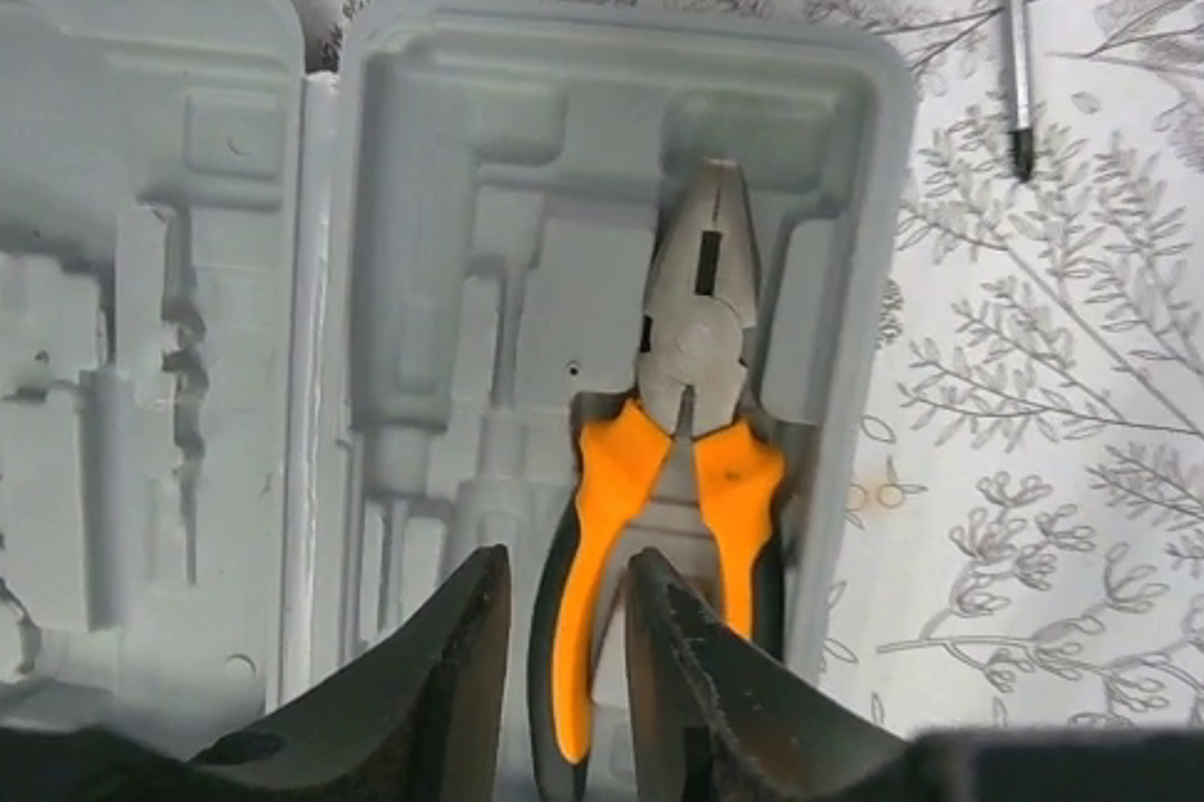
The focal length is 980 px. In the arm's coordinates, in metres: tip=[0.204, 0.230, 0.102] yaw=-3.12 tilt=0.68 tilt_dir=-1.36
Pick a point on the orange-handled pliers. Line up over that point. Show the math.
Orange-handled pliers: at (701, 309)
Spot straight below the gripper: (614, 470)
Offset right in the image: about 0.018 m
Offset up in the image: about 0.036 m
Image right, in the arm's axes = (cos(yaw), sin(yaw)) = (cos(-3.12), sin(-3.12)) = (-1.000, -0.022)
Image up, in the arm's axes = (-sin(yaw), cos(yaw)) = (0.022, -1.000)
Move = offset right * image right + offset up * image up = 0.018 * (-1.000, -0.022) + 0.036 * (0.022, -1.000) = (-0.017, -0.036) m
Goal = tip + move = (0.204, 0.230) + (-0.017, -0.036) = (0.187, 0.194) m
Length of the move = sqrt((-0.017)^2 + (-0.036)^2) = 0.040 m
Lined up to begin with (within 0.02 m)? 0.040 >= 0.02, so no
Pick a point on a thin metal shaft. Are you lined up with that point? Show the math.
Thin metal shaft: at (1021, 167)
Spot straight below the gripper: (614, 470)
Offset right in the image: about 0.087 m
Offset up in the image: about 0.066 m
Image right, in the arm's axes = (cos(yaw), sin(yaw)) = (cos(-3.12), sin(-3.12)) = (-1.000, -0.022)
Image up, in the arm's axes = (-sin(yaw), cos(yaw)) = (0.022, -1.000)
Move = offset right * image right + offset up * image up = 0.087 * (-1.000, -0.022) + 0.066 * (0.022, -1.000) = (-0.086, -0.068) m
Goal = tip + move = (0.204, 0.230) + (-0.086, -0.068) = (0.118, 0.162) m
Length of the move = sqrt((-0.086)^2 + (-0.068)^2) = 0.110 m
Lined up (within 0.02 m)? 0.110 >= 0.02, so no
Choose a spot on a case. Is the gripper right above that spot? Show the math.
Case: at (244, 338)
Spot straight below the gripper: (614, 470)
Offset right in the image: about -0.097 m
Offset up in the image: about 0.026 m
Image right, in the arm's axes = (cos(yaw), sin(yaw)) = (cos(-3.12), sin(-3.12)) = (-1.000, -0.022)
Image up, in the arm's axes = (-sin(yaw), cos(yaw)) = (0.022, -1.000)
Move = offset right * image right + offset up * image up = -0.097 * (-1.000, -0.022) + 0.026 * (0.022, -1.000) = (0.098, -0.024) m
Goal = tip + move = (0.204, 0.230) + (0.098, -0.024) = (0.302, 0.206) m
Length of the move = sqrt(0.098^2 + (-0.024)^2) = 0.101 m
Lined up (within 0.02 m)? 0.101 >= 0.02, so no
